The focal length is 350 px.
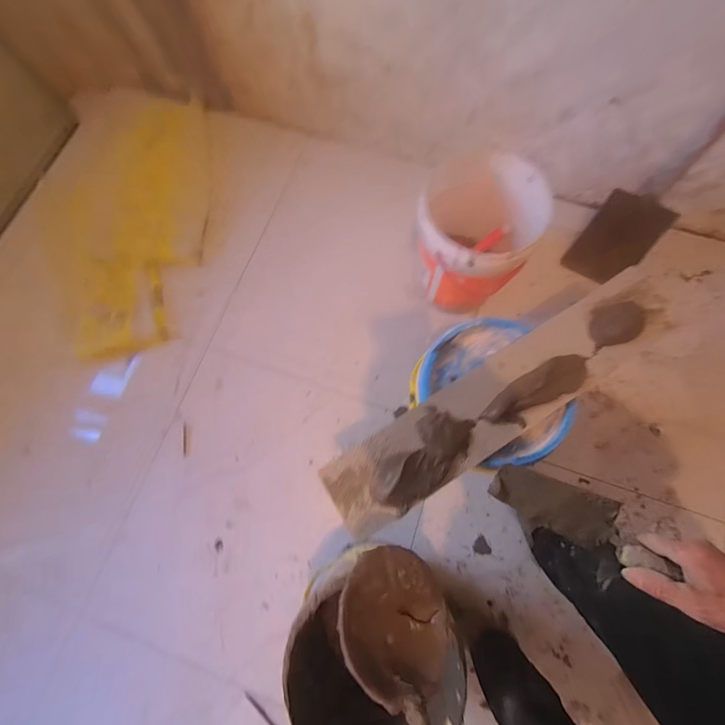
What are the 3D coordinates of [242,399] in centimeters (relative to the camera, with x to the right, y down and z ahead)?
(-36.7, 11.3, 106.6)

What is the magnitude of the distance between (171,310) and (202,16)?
34.64 inches

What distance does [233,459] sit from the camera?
3.274 feet

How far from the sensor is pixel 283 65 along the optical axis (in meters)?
1.10

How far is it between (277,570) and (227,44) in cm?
155.4

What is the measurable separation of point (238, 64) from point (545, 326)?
1251 millimetres

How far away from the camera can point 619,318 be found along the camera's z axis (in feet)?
2.17

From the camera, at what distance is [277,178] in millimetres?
1220

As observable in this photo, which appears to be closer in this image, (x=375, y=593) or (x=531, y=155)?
(x=375, y=593)

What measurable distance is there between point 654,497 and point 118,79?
2.27 metres

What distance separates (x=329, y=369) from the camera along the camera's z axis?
41.80 inches

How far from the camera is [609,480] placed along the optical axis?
3.089 feet

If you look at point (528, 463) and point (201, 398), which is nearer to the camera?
point (528, 463)

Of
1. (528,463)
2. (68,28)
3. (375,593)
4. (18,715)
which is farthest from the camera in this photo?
(68,28)

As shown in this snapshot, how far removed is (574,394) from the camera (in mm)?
652

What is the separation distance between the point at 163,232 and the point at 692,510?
171.4cm

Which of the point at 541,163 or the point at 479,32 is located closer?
the point at 479,32

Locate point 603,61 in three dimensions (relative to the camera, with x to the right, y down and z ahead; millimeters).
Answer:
(545, -681, 783)

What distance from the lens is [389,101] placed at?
3.484 feet

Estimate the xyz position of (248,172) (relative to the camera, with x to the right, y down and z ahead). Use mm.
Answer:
(-401, -666, 1216)

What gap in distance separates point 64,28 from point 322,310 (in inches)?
52.02

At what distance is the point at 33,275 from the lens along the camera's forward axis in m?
1.21

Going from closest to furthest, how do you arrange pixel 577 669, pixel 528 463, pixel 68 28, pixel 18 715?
pixel 528 463, pixel 577 669, pixel 18 715, pixel 68 28
